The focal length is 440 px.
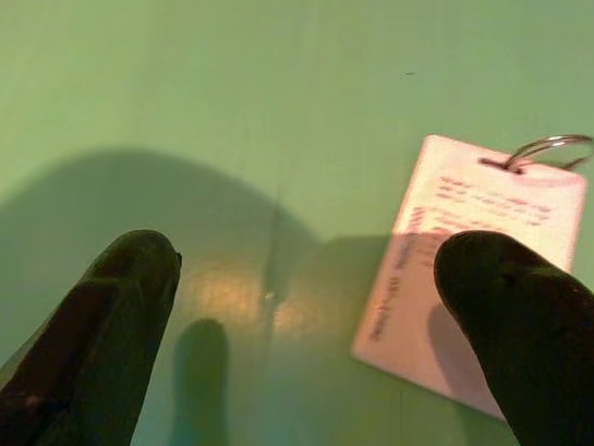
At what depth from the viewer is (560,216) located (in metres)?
0.138

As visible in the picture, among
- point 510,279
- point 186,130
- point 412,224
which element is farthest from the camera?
point 186,130

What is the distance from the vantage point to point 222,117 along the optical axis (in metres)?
0.170

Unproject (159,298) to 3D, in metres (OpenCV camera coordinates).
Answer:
(-0.027, 0.015, 0.087)

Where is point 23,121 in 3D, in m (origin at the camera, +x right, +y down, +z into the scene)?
(-0.112, -0.042, 0.177)

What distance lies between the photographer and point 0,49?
0.199 m

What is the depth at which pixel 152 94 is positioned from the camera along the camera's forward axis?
17.7cm

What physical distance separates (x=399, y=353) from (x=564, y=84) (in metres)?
0.121

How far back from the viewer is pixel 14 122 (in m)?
0.177

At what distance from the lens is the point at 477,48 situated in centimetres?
17.9

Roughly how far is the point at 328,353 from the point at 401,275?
33 mm

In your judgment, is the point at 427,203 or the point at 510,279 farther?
the point at 427,203

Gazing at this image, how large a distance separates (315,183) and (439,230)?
0.044 m

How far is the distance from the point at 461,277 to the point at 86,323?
7.4cm

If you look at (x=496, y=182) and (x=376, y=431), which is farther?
(x=496, y=182)

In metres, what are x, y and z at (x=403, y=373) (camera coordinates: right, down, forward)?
(0.030, 0.042, 0.123)

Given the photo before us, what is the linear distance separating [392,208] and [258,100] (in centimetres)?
6.8

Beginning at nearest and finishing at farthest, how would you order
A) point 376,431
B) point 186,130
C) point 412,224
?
point 376,431, point 412,224, point 186,130

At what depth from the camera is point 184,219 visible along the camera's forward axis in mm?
149

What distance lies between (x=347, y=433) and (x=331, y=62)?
0.446ft

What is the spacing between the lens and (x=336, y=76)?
0.577 feet

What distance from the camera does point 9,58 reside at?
0.641 ft

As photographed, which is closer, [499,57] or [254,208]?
[254,208]
